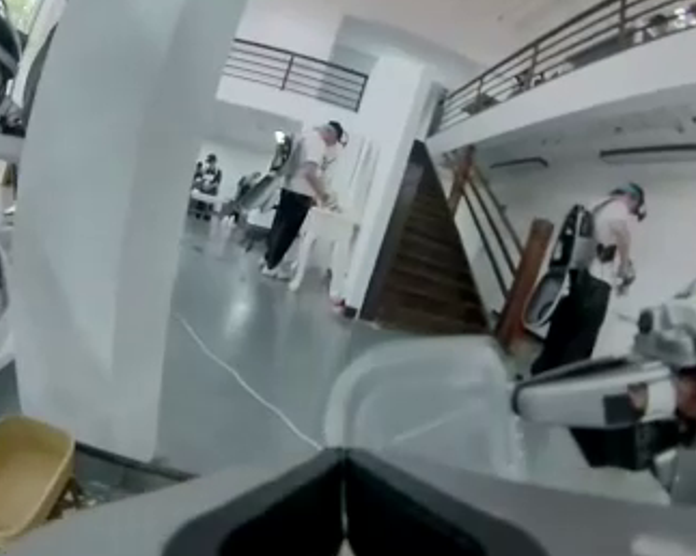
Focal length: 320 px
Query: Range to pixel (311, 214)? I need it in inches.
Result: Approx. 113.3 in
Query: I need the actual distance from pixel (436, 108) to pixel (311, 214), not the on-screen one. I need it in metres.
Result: Approx. 4.925 m
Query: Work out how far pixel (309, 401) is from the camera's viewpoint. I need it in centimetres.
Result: Approx. 131.5 cm
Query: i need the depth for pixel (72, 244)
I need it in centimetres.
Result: Approx. 38.1 cm
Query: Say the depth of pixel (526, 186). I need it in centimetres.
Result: Approx. 471.6 cm
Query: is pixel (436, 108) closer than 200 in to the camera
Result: No
